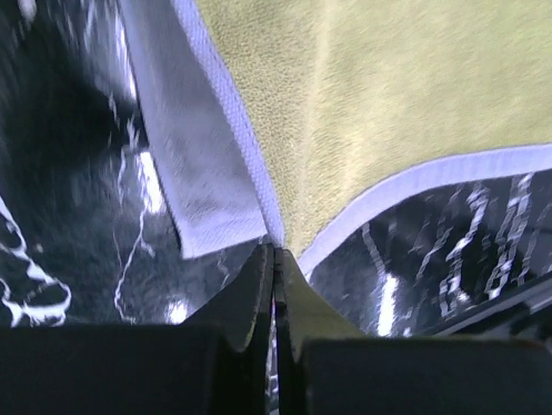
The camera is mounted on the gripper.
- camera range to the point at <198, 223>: 21.5 cm.
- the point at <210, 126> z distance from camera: 19.6 cm.
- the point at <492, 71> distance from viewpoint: 19.6 cm.
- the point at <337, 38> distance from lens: 16.0 cm.
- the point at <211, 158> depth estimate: 20.4 cm.
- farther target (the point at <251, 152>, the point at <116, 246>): The point at <116, 246>.
